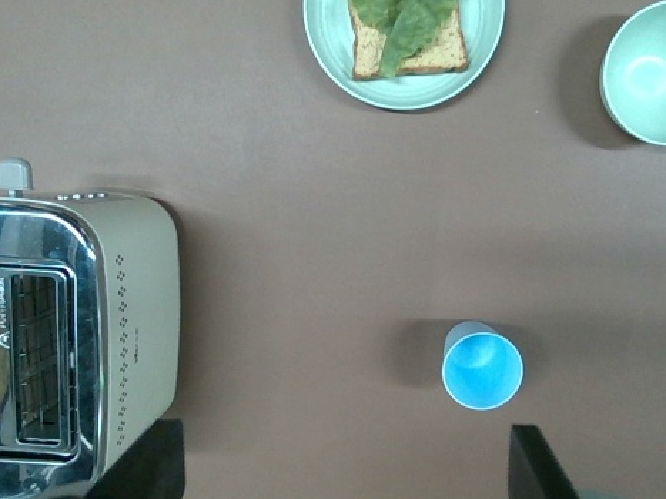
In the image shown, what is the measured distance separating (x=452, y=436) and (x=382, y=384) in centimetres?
10.0

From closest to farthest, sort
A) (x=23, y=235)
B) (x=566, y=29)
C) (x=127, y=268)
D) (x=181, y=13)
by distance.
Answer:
(x=23, y=235), (x=127, y=268), (x=566, y=29), (x=181, y=13)

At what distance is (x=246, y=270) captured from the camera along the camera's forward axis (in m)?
0.614

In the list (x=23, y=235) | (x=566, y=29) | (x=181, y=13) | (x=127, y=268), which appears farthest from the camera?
(x=181, y=13)

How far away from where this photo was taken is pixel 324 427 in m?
0.629

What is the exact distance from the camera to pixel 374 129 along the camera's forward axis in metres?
0.580

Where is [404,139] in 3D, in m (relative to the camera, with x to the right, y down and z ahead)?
(0.076, -0.116, 0.578)

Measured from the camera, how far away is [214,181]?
60.5cm

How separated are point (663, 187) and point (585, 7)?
8.07 inches

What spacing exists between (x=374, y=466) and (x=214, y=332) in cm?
23.7

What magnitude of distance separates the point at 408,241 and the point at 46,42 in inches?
17.15

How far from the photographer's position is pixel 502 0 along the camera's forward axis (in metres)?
0.530

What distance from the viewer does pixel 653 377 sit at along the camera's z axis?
0.583 metres

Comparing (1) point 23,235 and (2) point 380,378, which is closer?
(1) point 23,235

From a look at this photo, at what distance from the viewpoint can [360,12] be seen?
1.759ft

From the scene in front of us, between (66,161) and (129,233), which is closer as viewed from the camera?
(129,233)

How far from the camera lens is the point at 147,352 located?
529mm

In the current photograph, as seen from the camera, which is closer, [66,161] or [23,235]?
[23,235]

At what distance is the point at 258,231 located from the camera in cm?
60.7

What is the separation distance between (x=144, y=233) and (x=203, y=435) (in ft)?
0.844

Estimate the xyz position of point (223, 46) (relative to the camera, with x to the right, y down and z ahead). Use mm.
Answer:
(-113, -212, 585)

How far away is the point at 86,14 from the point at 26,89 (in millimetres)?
102

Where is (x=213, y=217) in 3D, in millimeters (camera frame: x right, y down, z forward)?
(-128, -35, 610)
